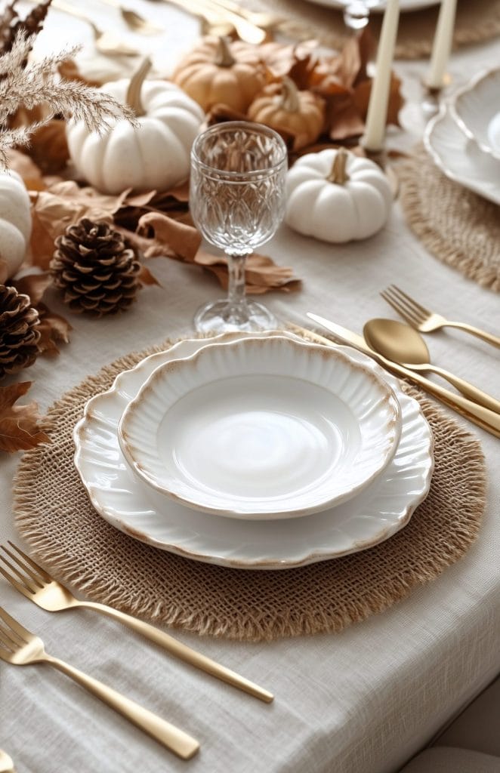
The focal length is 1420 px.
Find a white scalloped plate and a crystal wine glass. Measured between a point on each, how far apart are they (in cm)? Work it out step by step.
White scalloped plate: pixel (247, 535), depth ≈ 102.8 cm
Crystal wine glass: pixel (238, 210), depth ≈ 122.7 cm
Gap in the image plane ≈ 26.0 cm
Depth gap = 122.7 − 102.8 = 19.9 cm
Total distance = √(gap in the image plane² + depth gap²) = √(26.0² + 19.9²) = 32.7 cm
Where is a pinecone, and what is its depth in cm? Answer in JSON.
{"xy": [95, 268], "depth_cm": 127.7}
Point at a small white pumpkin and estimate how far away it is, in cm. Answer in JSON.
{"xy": [141, 142], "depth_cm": 139.9}
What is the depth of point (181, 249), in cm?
134.7
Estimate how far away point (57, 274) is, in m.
1.292
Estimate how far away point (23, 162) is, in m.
1.432
